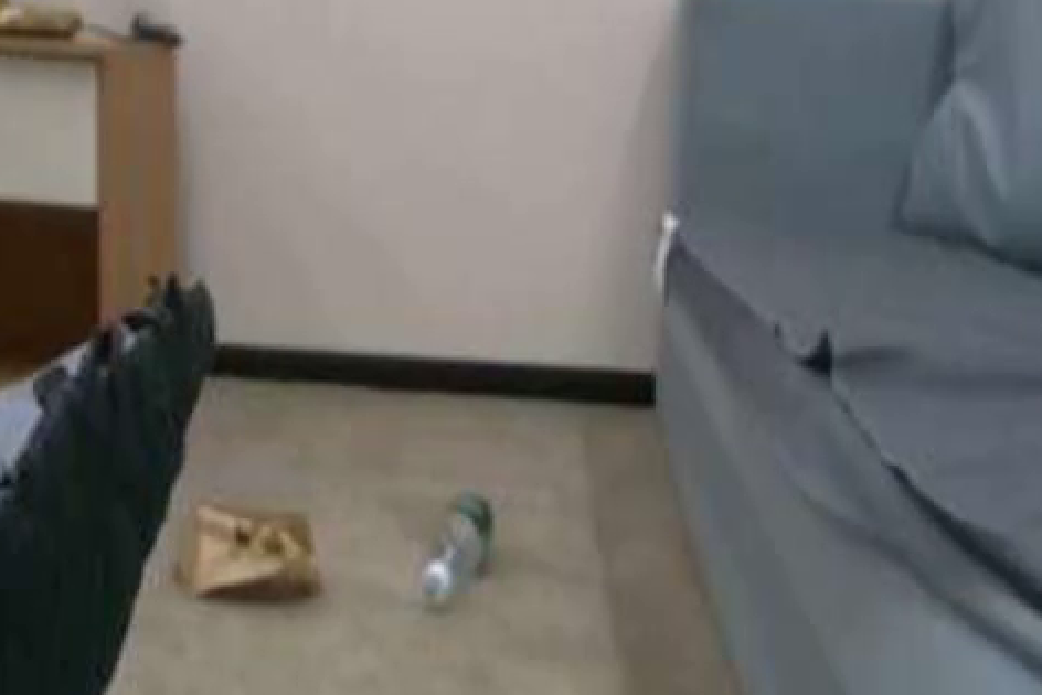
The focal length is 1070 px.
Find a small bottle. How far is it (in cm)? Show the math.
Location: (455, 563)
Edges: (436, 609), (484, 500)
Span in pixels = √((484 − 436)² + (609 − 500)²) = 119 px
Physical span ≈ 14.3 cm
Distance from the camera = focal length × physical span / span in pixels = 1070 × 14.3 / 119 = 128.6 cm
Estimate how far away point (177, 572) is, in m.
1.244
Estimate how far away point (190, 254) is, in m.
1.843
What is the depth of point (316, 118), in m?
1.826
